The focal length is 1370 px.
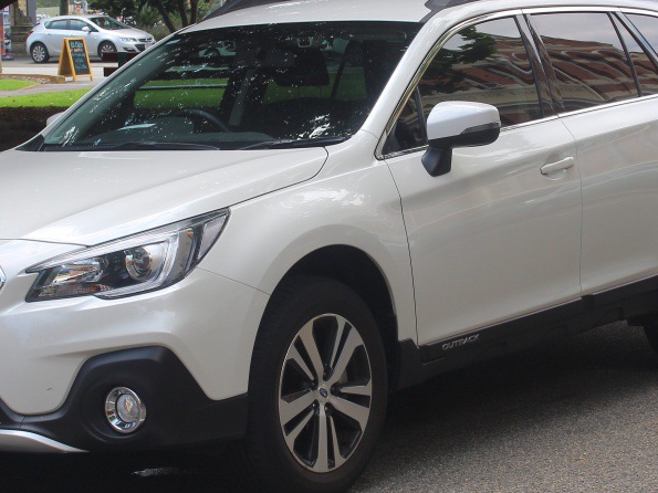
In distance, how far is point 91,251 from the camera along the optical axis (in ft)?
14.1

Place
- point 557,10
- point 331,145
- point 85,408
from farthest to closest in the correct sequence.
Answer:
1. point 557,10
2. point 331,145
3. point 85,408

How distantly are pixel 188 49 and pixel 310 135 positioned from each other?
1.17m

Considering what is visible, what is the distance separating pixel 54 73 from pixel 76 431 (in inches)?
1369

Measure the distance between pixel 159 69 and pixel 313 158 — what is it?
148cm

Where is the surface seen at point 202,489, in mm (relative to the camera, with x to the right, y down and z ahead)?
(-477, 918, 5187)

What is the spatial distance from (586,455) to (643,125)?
1.71 metres

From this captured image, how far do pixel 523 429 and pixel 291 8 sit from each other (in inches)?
83.4

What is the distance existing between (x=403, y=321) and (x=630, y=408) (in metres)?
1.66

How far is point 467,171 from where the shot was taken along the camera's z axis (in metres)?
5.41

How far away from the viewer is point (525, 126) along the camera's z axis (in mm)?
5822

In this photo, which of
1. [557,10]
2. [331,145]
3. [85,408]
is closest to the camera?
[85,408]

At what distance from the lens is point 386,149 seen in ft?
17.0

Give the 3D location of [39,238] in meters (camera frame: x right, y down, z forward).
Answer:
(-0.93, -0.03, 4.38)

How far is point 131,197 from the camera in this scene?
4.58 m

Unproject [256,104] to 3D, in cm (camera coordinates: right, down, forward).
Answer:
(-29, -57, 553)

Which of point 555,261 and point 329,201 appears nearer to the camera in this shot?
point 329,201

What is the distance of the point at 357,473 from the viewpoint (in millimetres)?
5002

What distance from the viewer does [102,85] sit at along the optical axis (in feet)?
20.8

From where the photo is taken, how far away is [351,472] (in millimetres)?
4958

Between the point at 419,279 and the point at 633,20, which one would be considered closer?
the point at 419,279

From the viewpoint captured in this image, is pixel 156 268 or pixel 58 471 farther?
pixel 58 471

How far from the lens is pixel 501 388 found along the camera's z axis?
6.79 m
